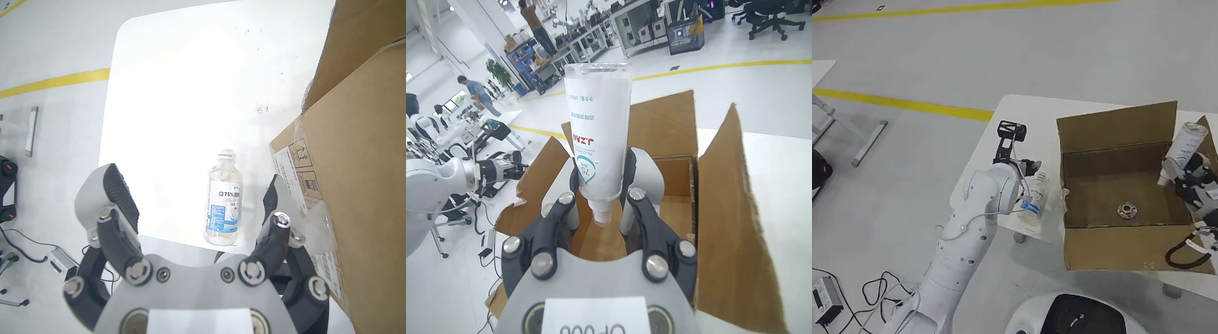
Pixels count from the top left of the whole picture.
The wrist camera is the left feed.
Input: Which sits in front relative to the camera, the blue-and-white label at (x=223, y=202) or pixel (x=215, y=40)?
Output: The blue-and-white label at (x=223, y=202).
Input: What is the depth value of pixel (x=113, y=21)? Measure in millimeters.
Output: 1157 millimeters.
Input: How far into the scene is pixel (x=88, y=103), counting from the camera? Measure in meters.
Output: 1.174 meters.
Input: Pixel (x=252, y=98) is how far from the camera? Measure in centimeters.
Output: 32.7 centimeters.
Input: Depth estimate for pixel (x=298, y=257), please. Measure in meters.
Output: 0.075 meters.
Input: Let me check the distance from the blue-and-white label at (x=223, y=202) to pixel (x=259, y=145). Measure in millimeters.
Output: 149 millimeters.
